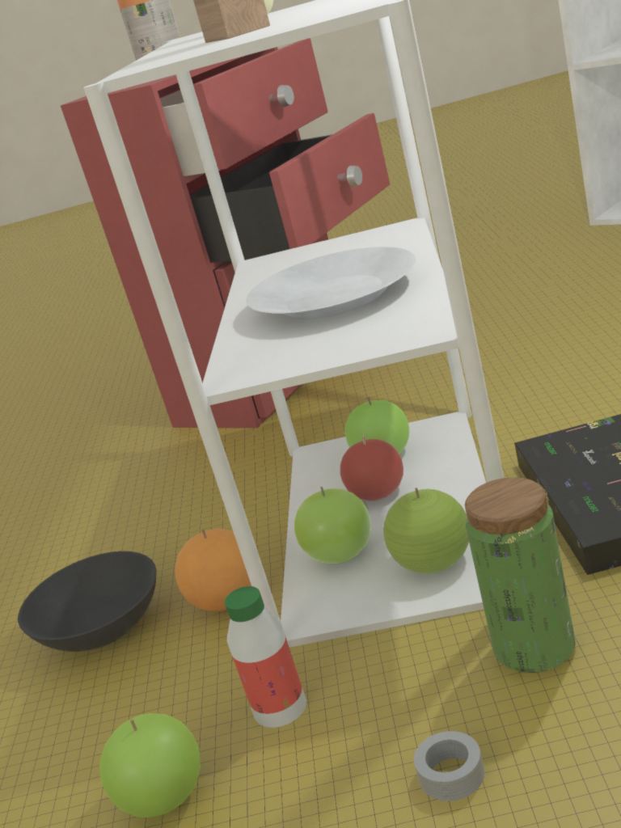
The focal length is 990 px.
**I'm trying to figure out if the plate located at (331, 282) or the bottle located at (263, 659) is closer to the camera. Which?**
The bottle.

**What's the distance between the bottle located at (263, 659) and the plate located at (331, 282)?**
38.6 cm.

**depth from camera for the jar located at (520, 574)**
76.0 cm.

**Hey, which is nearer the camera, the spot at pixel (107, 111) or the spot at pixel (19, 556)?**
The spot at pixel (107, 111).

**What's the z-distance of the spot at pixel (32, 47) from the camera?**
323.3 cm.

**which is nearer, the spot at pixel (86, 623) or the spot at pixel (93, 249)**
The spot at pixel (86, 623).

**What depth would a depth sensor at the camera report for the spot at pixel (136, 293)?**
136.3 cm.

